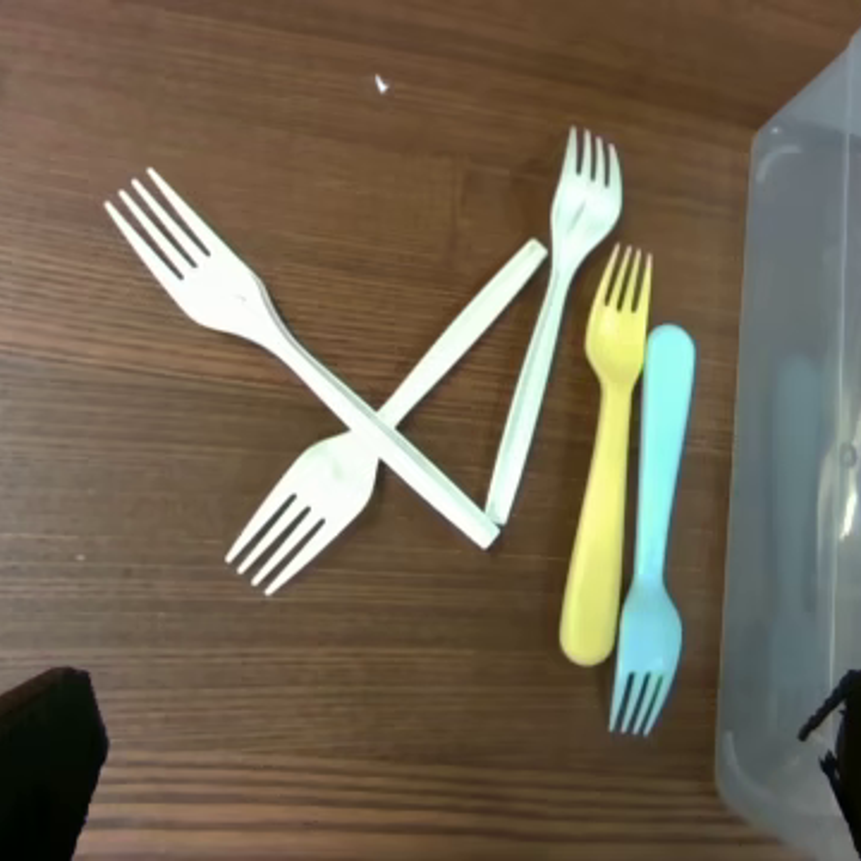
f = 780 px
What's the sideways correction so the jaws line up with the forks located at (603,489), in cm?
The lateral offset of the forks located at (603,489) from the gripper fingertips is 5.0 cm right.
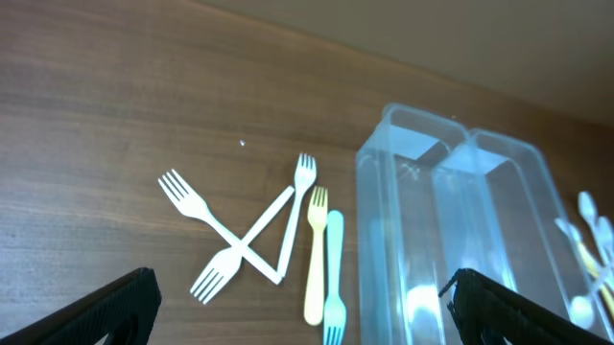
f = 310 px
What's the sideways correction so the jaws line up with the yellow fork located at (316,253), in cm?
The lateral offset of the yellow fork located at (316,253) from the gripper fingertips is 1.1 cm right.
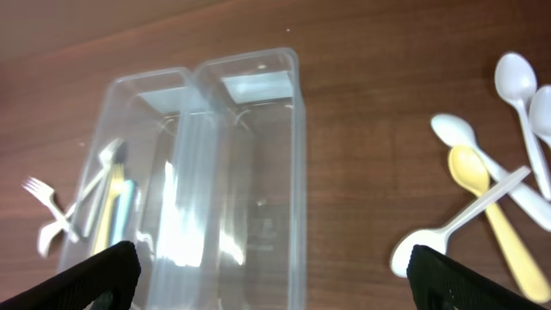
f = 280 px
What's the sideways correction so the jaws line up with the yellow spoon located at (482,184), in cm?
The lateral offset of the yellow spoon located at (482,184) from the gripper fingertips is 22.0 cm right.
